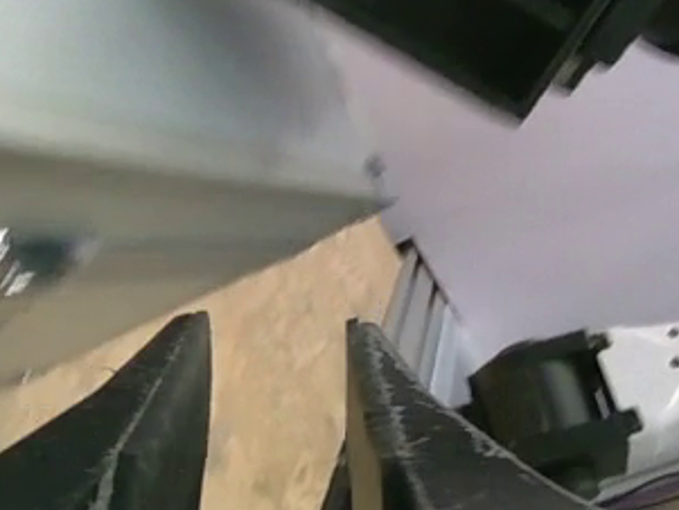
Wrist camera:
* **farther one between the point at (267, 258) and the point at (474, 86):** point at (267, 258)
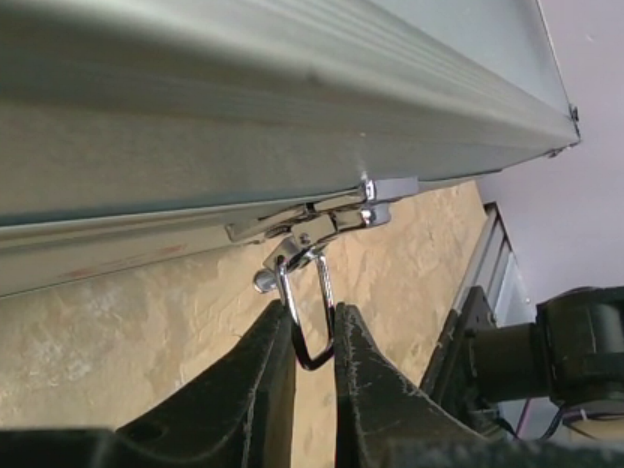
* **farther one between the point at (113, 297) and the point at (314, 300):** point at (314, 300)
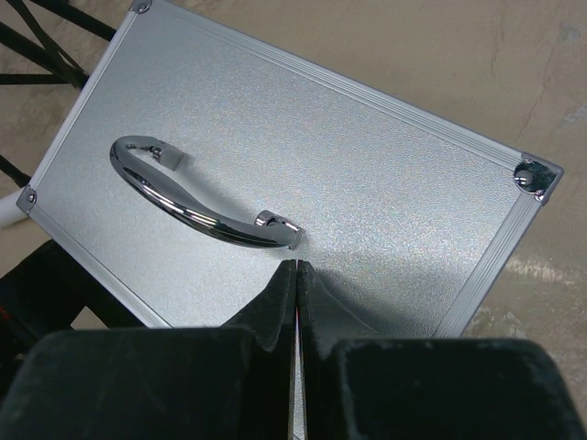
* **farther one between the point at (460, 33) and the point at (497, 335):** point at (460, 33)
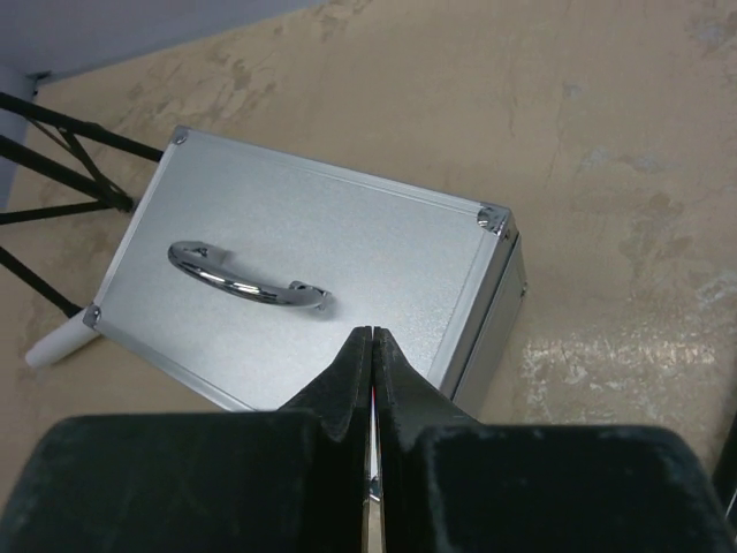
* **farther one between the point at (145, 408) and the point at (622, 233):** point at (145, 408)
